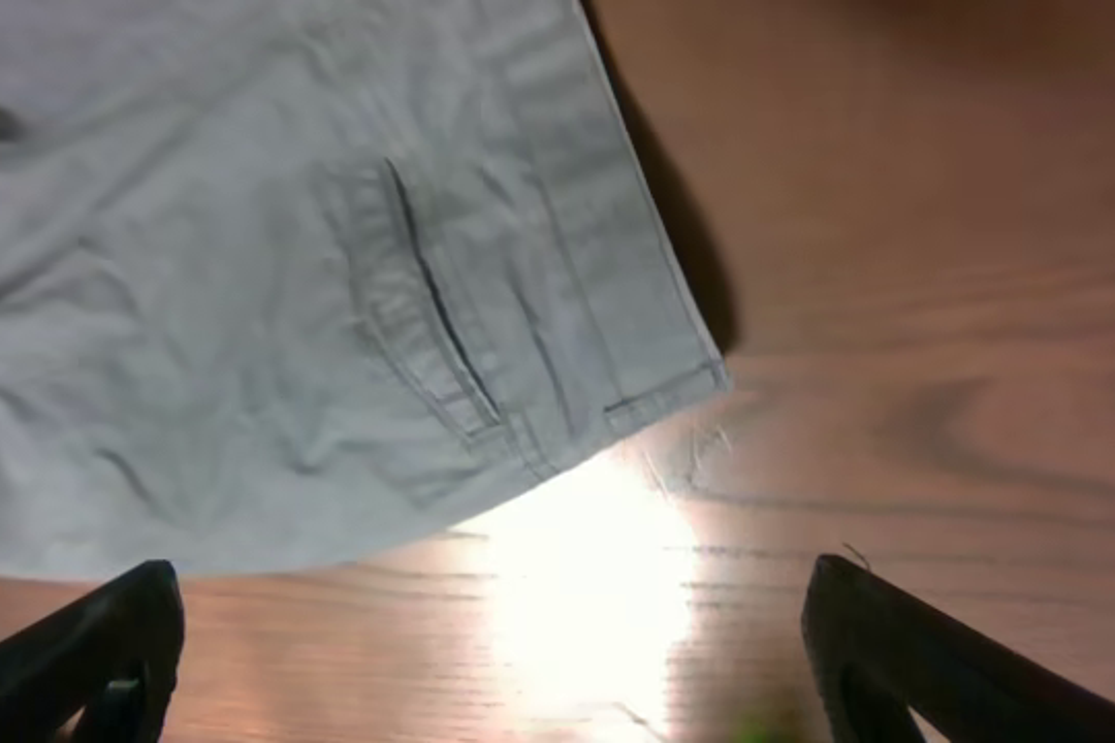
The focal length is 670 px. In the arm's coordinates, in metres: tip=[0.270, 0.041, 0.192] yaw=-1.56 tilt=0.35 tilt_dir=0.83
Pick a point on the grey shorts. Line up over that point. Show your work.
Grey shorts: at (261, 296)
Going straight down, the gripper lands at: (603, 376)
Error right in the image: about -0.170 m
Error up in the image: about 0.022 m
Image right, in the arm's axes = (cos(yaw), sin(yaw)) = (cos(-1.56), sin(-1.56)) = (0.011, -1.000)
Image up, in the arm's axes = (-sin(yaw), cos(yaw)) = (1.000, 0.011)
Move = error right * image right + error up * image up = -0.170 * (0.011, -1.000) + 0.022 * (1.000, 0.011) = (0.020, 0.170) m
New position = tip + move = (0.270, 0.041) + (0.020, 0.170) = (0.290, 0.211) m
Length of the move = sqrt(0.020^2 + 0.170^2) = 0.171 m
Already lined up (within 0.02 m)? 0.171 >= 0.02, so no
